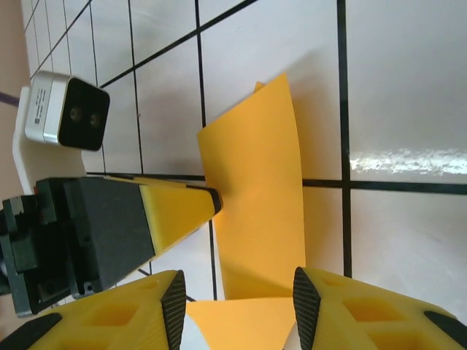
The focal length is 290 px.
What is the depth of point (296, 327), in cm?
15.7
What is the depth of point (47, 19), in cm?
47.2
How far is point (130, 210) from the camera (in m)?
0.142
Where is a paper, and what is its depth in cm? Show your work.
Location: (249, 147)
Edges: (241, 102), (275, 296)
Size in the image = sqrt((275 - 241)^2 + (296 - 102)^2) = 197 px
Actual size ≈ 10.8 cm
Depth = focal length * actual size / size in the image = 290 * 10.8 / 197 = 15.9 cm
